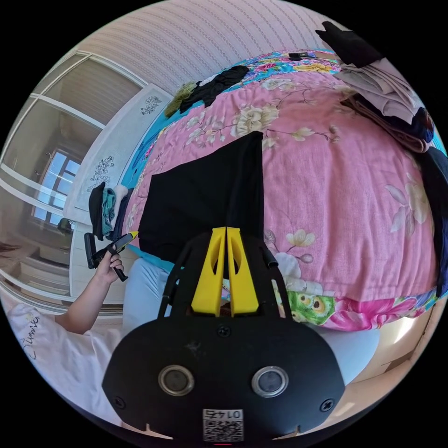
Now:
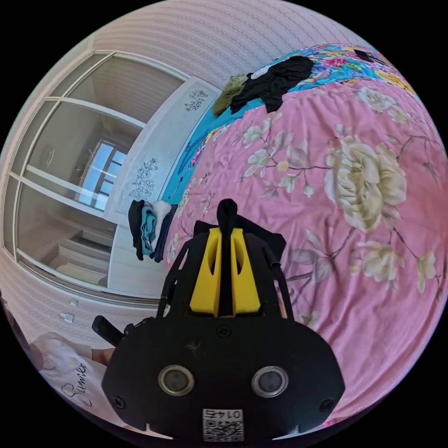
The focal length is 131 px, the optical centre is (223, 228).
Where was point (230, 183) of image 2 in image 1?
[177, 151]
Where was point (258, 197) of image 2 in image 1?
[194, 151]
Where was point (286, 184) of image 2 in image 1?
[210, 139]
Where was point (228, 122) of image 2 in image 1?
[177, 119]
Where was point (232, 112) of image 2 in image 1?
[181, 112]
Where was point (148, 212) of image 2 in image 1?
[108, 191]
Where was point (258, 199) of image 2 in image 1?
[194, 152]
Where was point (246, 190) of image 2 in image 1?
[187, 150]
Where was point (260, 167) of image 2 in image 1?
[196, 137]
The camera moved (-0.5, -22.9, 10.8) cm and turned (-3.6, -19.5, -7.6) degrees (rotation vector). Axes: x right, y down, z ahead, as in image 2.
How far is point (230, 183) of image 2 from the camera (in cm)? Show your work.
In image 1: (177, 151)
Lens distortion: too large to triangulate
Depth ≈ 38.3 cm
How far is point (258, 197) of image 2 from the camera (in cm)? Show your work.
In image 1: (194, 151)
Lens distortion: too large to triangulate
Depth ≈ 29.1 cm
